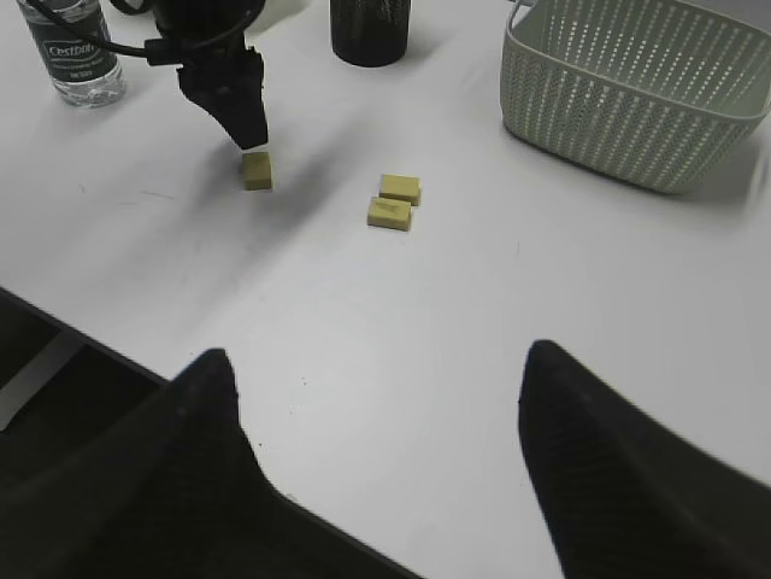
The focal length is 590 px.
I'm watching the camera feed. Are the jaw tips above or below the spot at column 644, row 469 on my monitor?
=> Above
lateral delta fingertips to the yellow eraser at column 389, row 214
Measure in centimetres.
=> right: 1.1
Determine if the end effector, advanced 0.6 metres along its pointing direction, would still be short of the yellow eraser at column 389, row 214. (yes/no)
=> No
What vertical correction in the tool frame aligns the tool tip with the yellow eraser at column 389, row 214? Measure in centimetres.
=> down: 7.4
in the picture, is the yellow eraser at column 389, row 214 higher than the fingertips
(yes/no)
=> Yes
